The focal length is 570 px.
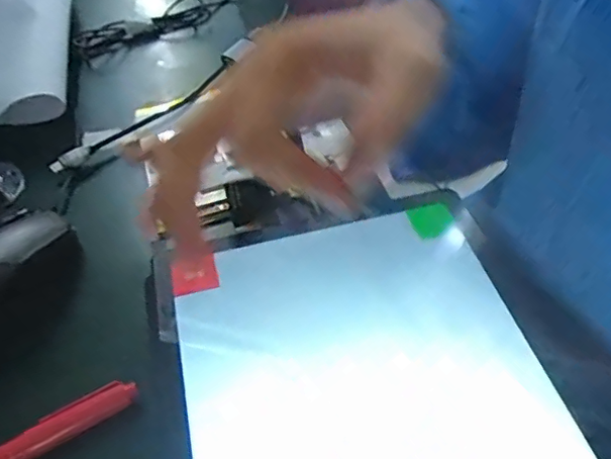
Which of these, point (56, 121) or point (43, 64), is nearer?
point (56, 121)

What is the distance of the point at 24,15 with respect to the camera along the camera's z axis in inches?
20.24

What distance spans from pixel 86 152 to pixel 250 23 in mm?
283

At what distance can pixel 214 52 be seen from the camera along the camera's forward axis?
0.55 metres

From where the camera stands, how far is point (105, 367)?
0.29m

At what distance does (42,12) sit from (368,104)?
0.46 metres

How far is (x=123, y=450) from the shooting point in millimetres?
258

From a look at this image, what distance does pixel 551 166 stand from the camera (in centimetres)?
23.3

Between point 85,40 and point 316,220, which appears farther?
point 85,40

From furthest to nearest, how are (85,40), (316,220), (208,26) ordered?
1. (208,26)
2. (85,40)
3. (316,220)

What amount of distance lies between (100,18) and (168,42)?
0.537 ft

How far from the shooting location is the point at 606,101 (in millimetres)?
209

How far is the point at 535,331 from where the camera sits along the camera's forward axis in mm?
230

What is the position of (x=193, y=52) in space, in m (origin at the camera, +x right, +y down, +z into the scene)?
(-0.102, -0.161, 0.519)

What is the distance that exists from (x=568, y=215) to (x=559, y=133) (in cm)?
3.3

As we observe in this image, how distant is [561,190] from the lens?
0.23 m

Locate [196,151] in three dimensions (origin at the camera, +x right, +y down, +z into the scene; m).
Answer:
(-0.043, -0.031, 0.224)

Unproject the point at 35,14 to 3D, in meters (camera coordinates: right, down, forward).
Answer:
(-0.247, -0.197, 0.524)

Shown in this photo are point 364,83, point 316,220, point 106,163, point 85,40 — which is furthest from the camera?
point 85,40

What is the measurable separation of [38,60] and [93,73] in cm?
25.4

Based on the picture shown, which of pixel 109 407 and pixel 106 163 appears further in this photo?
pixel 106 163

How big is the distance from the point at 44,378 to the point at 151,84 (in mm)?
297

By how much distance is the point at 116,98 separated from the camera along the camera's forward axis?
470 millimetres
